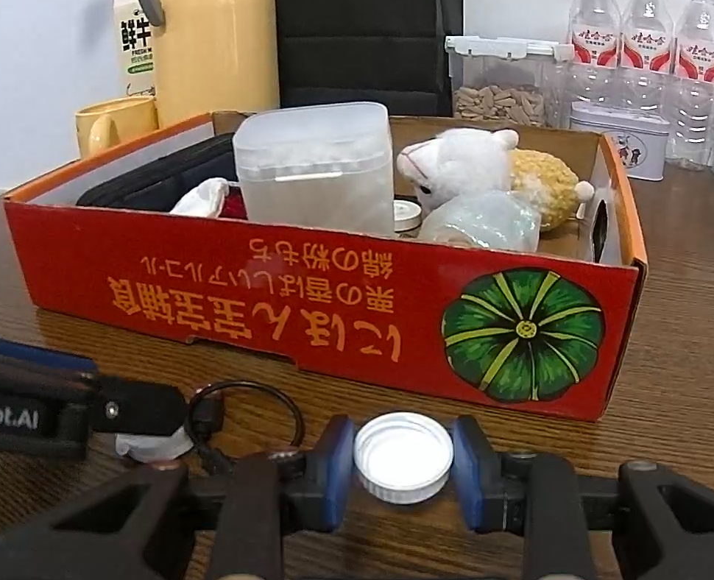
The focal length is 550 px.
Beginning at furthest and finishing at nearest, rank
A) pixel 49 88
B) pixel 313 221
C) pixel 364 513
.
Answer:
pixel 49 88 > pixel 313 221 > pixel 364 513

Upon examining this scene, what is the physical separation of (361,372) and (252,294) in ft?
0.181

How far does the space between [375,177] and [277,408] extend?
0.331ft

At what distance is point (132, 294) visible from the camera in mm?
255

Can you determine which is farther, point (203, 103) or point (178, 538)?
point (203, 103)

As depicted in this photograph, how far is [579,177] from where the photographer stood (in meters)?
0.363

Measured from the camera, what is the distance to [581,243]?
1.095 feet

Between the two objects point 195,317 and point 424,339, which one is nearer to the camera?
point 424,339

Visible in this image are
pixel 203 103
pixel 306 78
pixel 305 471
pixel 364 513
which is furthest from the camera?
pixel 306 78

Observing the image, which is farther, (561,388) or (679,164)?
(679,164)

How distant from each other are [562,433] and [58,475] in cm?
19.9

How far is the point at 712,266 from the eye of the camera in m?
0.320

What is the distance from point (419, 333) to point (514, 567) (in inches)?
3.65

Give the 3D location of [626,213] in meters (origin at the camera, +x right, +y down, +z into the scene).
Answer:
(0.110, -0.032, 0.204)

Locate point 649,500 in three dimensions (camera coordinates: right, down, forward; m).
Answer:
(0.045, 0.033, 0.072)

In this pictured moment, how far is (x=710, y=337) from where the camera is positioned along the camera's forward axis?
0.804 ft

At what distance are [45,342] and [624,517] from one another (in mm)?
289

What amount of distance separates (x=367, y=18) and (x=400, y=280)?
46.8 cm

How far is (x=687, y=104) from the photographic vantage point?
0.505m

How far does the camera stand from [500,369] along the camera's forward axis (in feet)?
0.656

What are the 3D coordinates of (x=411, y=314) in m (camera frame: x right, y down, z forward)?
(0.020, 0.009, 0.202)

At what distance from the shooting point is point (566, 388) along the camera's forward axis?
0.635 ft

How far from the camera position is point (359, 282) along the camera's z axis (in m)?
0.202
